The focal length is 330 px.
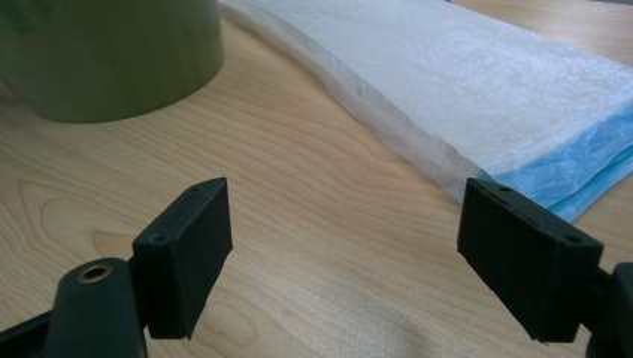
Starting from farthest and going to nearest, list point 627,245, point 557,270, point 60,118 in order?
1. point 60,118
2. point 627,245
3. point 557,270

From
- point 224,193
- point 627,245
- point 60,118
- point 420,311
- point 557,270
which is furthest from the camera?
point 60,118

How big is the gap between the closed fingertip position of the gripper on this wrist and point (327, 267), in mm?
46

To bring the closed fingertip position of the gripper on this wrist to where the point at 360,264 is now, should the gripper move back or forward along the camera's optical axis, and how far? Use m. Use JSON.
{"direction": "forward", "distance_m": 0.033}

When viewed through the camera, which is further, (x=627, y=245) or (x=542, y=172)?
(x=542, y=172)

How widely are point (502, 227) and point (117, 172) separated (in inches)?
7.83

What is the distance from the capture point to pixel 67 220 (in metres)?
0.167

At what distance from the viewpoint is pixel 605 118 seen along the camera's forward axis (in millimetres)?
212

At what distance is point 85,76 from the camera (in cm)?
20.4

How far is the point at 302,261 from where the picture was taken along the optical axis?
5.78 inches

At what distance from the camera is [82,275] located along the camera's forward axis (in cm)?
6.2

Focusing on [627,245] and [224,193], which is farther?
[627,245]

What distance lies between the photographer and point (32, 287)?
141 millimetres

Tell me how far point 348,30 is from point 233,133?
0.607ft

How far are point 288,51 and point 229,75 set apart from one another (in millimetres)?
63

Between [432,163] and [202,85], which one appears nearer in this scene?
[432,163]

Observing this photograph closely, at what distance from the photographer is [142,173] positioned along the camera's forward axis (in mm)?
190

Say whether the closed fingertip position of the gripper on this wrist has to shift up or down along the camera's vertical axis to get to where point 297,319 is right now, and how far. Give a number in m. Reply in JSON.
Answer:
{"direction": "down", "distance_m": 0.050}

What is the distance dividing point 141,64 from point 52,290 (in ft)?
0.471

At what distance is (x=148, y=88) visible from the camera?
22.4cm

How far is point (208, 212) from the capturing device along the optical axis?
0.084 m

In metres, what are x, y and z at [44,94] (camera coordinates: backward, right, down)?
(-0.214, -0.180, -0.056)

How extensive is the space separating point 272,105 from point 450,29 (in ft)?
0.695

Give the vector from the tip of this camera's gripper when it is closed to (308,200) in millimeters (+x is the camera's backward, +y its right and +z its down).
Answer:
(-60, -13, 5)

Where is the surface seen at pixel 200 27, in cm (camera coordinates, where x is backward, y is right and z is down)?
(-23.5, -8.4, -11.0)

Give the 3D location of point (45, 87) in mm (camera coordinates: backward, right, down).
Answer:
(-208, -175, -59)

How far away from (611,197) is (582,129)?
0.188ft
